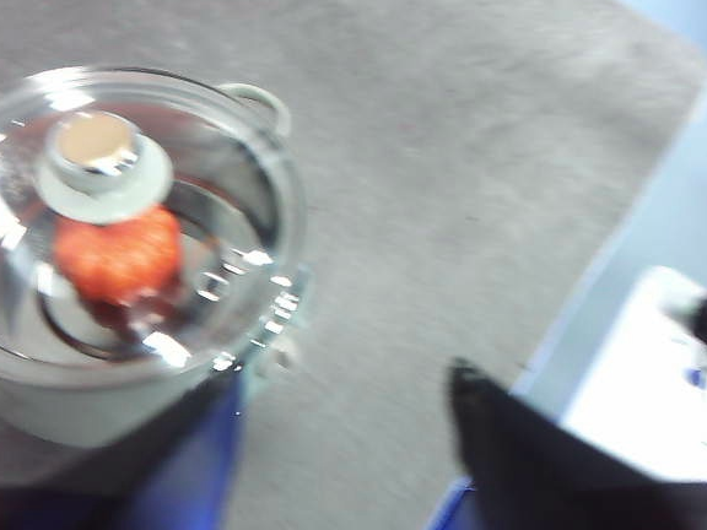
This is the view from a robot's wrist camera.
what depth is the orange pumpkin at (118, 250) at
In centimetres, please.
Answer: Approx. 36.6 cm
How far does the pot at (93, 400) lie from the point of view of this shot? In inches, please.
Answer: Approx. 12.0 in
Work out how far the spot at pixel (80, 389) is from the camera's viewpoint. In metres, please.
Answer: Approx. 0.292 m
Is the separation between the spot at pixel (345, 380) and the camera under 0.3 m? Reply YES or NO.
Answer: NO
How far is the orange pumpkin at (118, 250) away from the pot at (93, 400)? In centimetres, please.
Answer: Approx. 10.4 cm
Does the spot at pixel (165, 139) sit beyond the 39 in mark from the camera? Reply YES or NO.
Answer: NO
